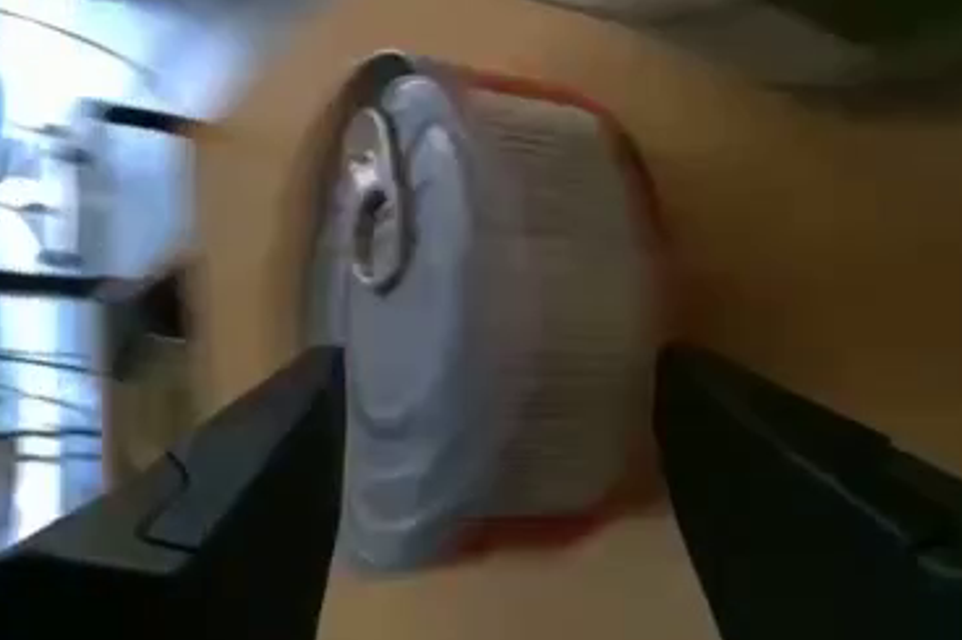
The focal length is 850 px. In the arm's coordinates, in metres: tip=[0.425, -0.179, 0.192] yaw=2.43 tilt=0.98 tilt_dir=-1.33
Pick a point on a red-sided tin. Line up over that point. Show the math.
Red-sided tin: at (492, 327)
Spot straight below the gripper: (511, 375)
Error right in the image ≈ 0.000 m
Error up in the image ≈ 0.006 m
Image right, in the arm's axes = (cos(yaw), sin(yaw)) = (cos(2.43), sin(2.43)) = (-0.757, 0.653)
Image up, in the arm's axes = (-sin(yaw), cos(yaw)) = (-0.653, -0.757)
Move = error right × image right + error up × image up = 0.000 × (-0.757, 0.653) + 0.006 × (-0.653, -0.757) = (-0.004, -0.005) m
New position = tip + move = (0.425, -0.179) + (-0.004, -0.005) = (0.421, -0.184) m
Distance to move = √((-0.004)² + (-0.005)²) = 0.006 m
Lined up before moving (within 0.02 m)? 0.006 < 0.02, so yes
